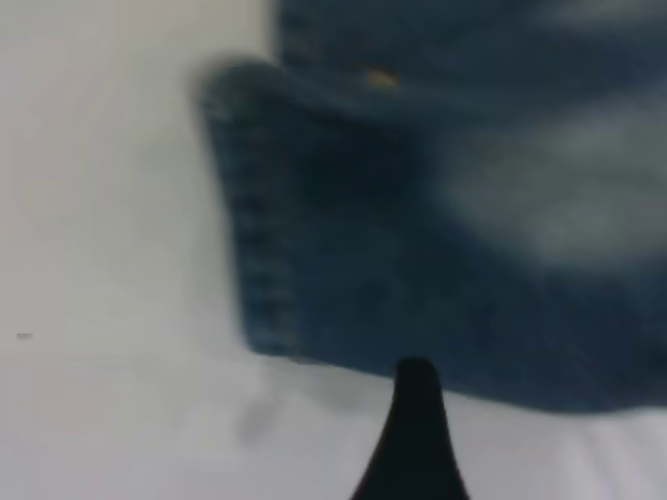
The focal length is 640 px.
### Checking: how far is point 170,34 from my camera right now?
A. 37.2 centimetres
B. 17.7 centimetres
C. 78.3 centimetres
A. 37.2 centimetres

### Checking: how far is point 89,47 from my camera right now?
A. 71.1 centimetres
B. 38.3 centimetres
B. 38.3 centimetres

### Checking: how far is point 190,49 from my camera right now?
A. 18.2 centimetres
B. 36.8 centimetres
B. 36.8 centimetres

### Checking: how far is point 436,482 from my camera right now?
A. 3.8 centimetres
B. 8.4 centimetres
B. 8.4 centimetres

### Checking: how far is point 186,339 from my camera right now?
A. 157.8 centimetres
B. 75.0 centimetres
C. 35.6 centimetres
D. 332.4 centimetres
C. 35.6 centimetres

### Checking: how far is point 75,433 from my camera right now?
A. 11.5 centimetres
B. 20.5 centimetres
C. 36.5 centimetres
C. 36.5 centimetres

